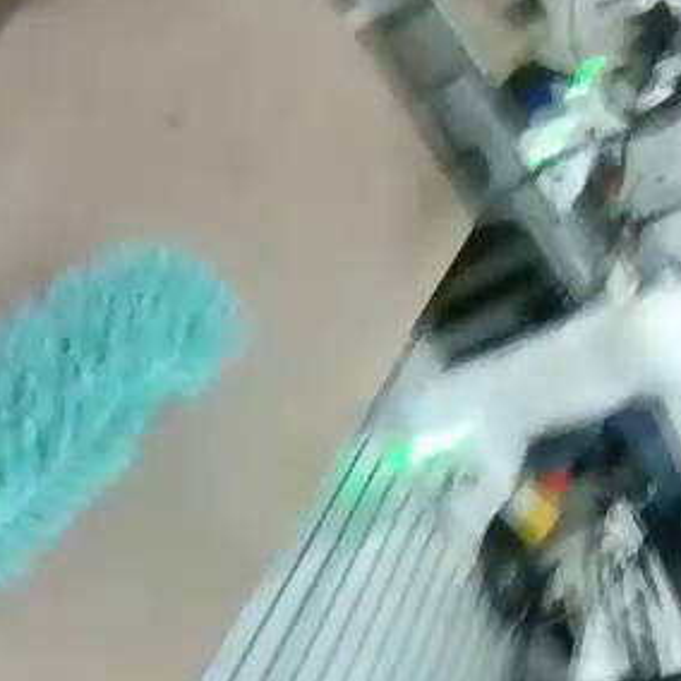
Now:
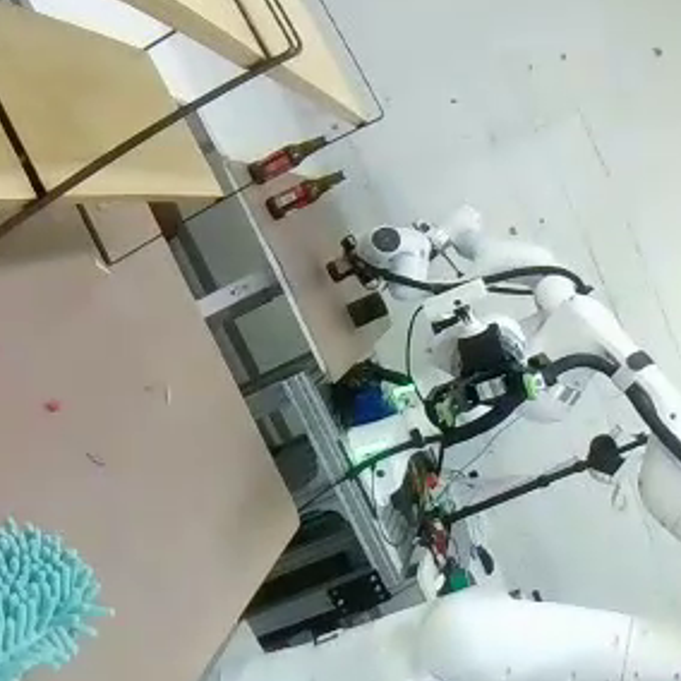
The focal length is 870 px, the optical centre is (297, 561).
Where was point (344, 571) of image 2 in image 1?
[531, 283]
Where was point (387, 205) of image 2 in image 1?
out of view
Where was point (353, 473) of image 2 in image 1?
[529, 179]
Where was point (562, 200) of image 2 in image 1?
out of view
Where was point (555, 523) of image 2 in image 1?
out of view
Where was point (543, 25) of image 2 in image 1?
out of view
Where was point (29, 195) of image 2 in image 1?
out of view
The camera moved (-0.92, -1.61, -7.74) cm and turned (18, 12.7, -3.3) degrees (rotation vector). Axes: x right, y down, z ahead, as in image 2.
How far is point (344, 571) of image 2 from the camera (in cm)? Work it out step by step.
Same point in image 1: (531, 283)
Lens distortion: too large to triangulate
Depth by eye ≈ 237.4 cm
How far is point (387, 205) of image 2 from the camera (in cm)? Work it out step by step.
Same point in image 1: out of view, so can't triangulate
Depth by eye ≈ 324.5 cm
